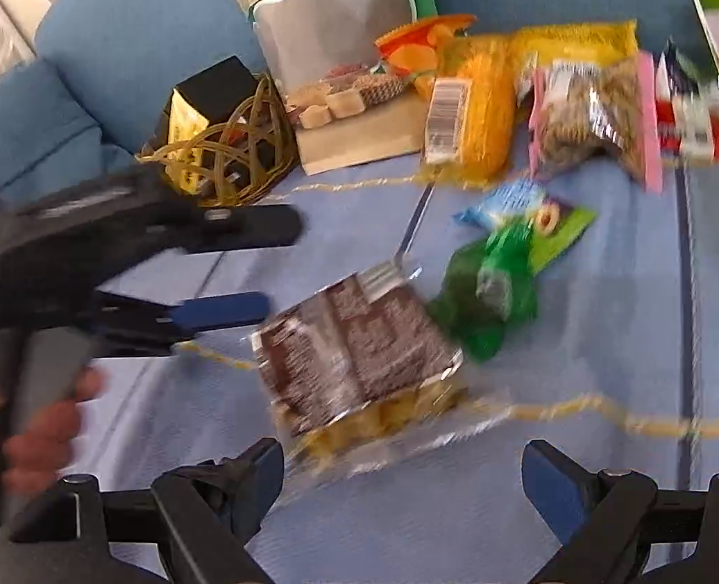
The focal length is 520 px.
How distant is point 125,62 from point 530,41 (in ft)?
1.565

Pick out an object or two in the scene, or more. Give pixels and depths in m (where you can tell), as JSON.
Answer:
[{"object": "brown label", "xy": [360, 354]}, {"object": "green packet", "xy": [491, 284], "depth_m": 0.209}, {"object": "tall grain pouch", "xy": [326, 7], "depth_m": 0.324}, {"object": "seed packet", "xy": [597, 111], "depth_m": 0.228}]

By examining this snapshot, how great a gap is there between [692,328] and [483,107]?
0.557 ft

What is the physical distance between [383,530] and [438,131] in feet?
0.719

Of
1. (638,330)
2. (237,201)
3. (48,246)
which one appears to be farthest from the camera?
(237,201)

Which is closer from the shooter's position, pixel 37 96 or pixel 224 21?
pixel 224 21

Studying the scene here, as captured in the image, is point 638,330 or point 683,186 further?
point 683,186

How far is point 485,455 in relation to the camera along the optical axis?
18.5 cm

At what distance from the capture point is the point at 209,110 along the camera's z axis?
0.383m

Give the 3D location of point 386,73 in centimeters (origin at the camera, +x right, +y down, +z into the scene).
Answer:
(1.7, -15.2, 33.8)

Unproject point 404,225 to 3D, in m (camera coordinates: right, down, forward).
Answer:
(0.026, -0.040, 0.308)

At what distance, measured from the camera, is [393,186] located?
34.3cm

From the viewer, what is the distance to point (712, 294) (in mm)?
178

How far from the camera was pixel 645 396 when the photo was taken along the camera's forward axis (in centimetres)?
16.7

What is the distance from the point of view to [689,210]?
0.209 meters

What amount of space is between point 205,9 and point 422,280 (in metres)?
0.378

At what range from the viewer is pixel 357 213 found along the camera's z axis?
1.124ft

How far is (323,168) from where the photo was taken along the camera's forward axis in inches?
15.84
